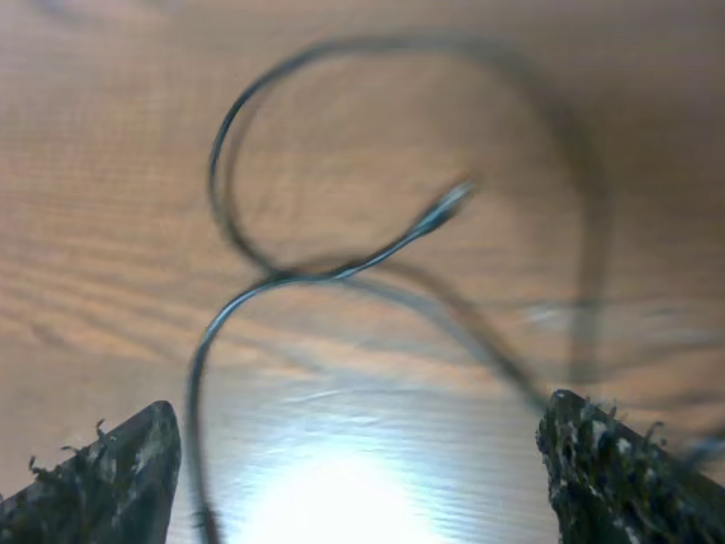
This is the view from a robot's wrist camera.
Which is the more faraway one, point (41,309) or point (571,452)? That would be point (41,309).
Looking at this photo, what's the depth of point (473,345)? About 252 millimeters.
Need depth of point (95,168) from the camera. Estimated at 315 millimeters.
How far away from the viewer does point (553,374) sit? The camera is 243 millimeters from point (553,374).
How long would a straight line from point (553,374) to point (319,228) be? 143 millimeters or so.
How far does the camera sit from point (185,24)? The camera is 309 millimeters from point (185,24).
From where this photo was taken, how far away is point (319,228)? Point (319,228) sits about 276 millimeters away.
